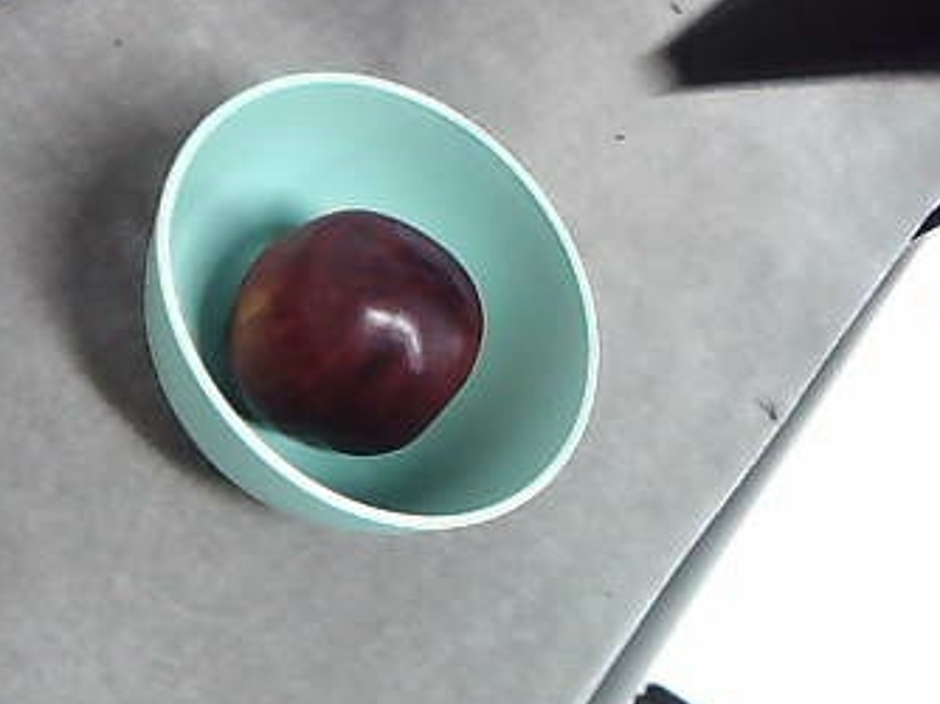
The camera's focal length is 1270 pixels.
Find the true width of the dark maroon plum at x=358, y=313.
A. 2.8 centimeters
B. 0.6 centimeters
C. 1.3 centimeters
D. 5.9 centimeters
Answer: D
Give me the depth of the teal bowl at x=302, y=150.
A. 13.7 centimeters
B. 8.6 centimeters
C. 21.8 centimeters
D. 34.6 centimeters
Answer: D
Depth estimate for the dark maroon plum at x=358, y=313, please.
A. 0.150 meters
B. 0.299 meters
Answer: B
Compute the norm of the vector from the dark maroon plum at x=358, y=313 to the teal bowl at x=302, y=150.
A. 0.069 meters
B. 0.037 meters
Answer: A
